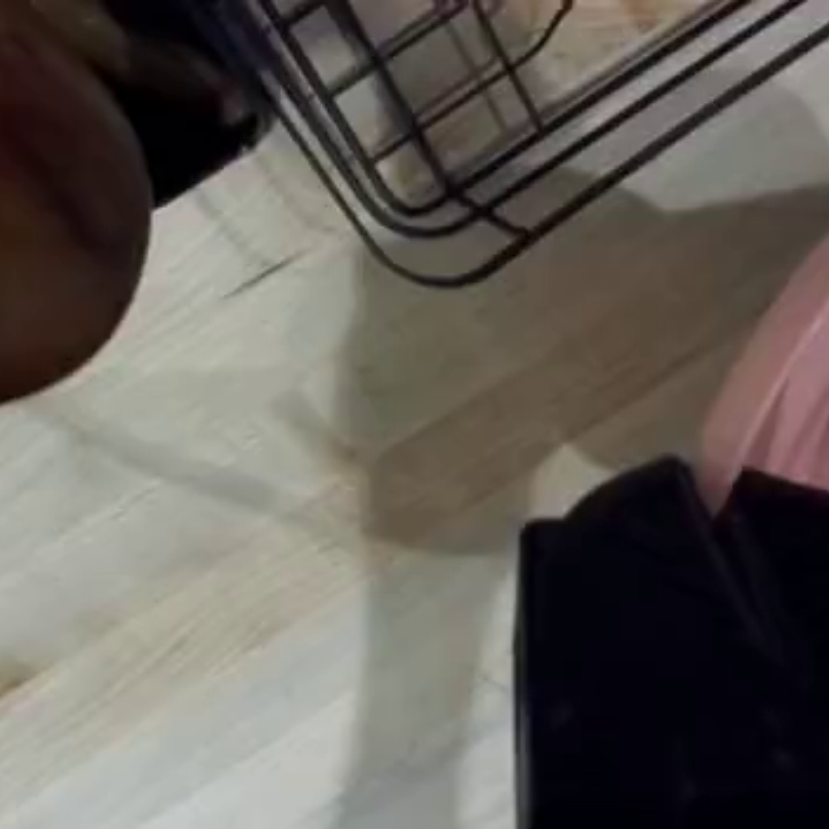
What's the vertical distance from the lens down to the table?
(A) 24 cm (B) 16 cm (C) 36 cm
C

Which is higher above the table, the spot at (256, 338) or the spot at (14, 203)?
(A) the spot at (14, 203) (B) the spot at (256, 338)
A

